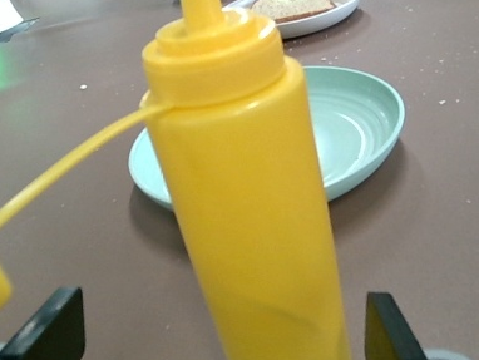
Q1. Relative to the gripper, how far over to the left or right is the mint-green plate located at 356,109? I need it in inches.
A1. right: 3.4 inches

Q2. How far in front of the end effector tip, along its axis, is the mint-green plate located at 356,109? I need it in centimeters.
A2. around 21.9 centimeters

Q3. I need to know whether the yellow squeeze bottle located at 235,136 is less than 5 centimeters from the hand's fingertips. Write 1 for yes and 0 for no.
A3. 0

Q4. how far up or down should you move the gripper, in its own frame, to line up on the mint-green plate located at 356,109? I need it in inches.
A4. up: 1.8 inches

